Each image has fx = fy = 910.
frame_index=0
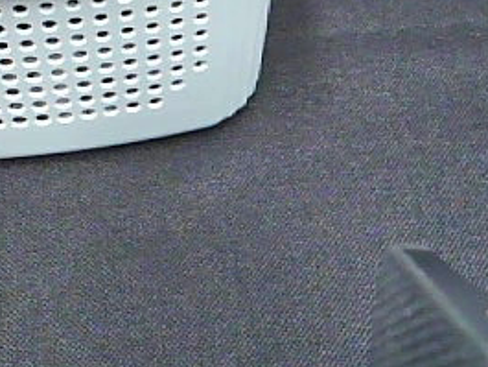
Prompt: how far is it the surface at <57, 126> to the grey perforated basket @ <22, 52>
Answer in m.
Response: About 0.06 m.

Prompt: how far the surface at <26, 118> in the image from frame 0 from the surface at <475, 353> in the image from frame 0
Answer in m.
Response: 0.33 m

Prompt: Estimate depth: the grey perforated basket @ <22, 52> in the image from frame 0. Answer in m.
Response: 0.36 m, roughly.

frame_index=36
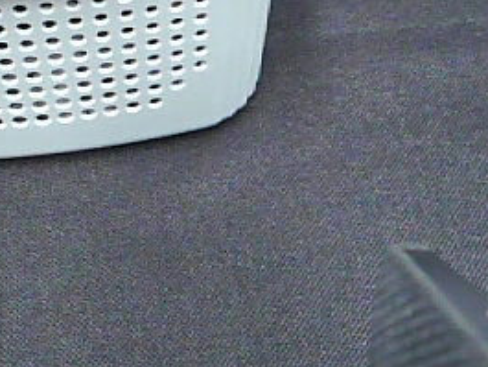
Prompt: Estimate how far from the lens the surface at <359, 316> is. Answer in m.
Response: I'd say 0.39 m.

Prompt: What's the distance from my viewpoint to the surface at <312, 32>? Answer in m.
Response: The surface at <312, 32> sits about 0.48 m away.

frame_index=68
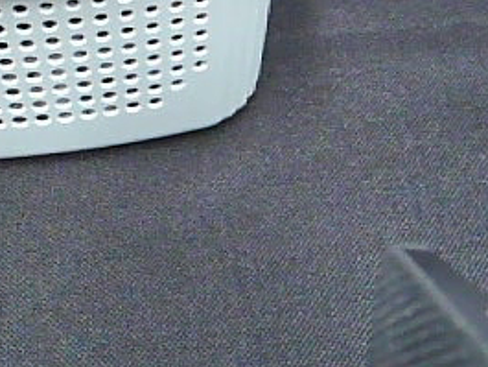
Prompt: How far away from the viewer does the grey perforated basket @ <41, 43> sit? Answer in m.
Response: It's 0.36 m away.

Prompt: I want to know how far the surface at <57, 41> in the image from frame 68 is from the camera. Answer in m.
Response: That's 0.36 m.

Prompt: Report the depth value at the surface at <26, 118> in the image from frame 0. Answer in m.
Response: 0.40 m.

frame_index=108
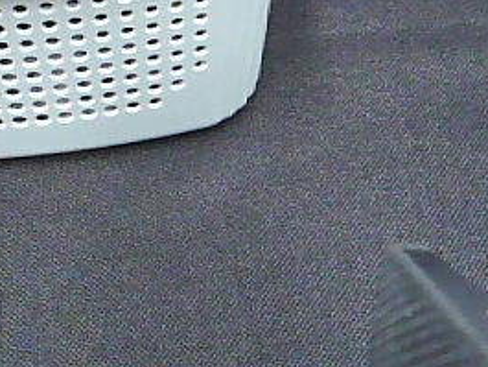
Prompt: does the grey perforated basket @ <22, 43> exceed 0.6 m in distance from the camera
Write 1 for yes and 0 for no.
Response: 0

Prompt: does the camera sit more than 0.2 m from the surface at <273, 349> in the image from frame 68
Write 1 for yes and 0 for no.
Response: 1

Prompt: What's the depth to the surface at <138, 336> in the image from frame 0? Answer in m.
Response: Around 0.38 m.

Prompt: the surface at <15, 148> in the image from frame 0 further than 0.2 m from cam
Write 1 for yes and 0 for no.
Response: 1

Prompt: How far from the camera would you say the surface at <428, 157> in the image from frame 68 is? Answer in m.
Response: The camera is 0.44 m from the surface at <428, 157> in the image from frame 68.

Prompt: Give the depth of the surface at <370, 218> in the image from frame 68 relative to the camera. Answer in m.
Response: The surface at <370, 218> in the image from frame 68 sits about 0.42 m away.

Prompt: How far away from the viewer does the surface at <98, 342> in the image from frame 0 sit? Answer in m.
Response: 0.38 m or so.

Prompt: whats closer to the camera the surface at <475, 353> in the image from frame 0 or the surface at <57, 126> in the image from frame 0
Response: The surface at <475, 353> in the image from frame 0 is closer to the camera.

